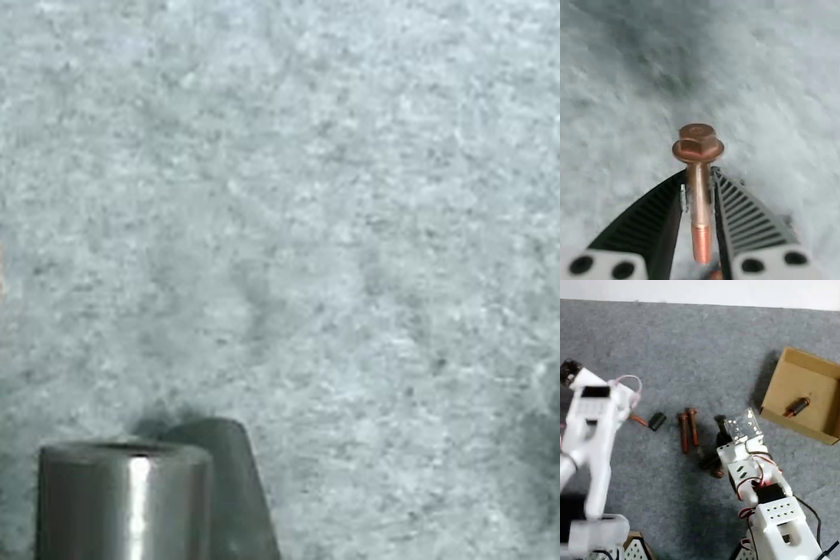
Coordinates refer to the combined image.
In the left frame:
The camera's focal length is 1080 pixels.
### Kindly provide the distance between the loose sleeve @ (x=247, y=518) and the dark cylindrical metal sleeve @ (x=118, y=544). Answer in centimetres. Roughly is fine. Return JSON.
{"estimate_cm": 7}

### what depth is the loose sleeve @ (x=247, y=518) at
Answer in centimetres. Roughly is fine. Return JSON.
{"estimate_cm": 17}

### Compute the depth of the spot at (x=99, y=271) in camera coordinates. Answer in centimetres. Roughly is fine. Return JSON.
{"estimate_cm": 20}

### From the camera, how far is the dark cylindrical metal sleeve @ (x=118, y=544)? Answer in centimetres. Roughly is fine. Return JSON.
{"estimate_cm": 11}

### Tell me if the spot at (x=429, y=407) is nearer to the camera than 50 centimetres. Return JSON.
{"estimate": true}

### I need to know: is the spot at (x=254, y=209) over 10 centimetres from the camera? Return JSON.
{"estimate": true}

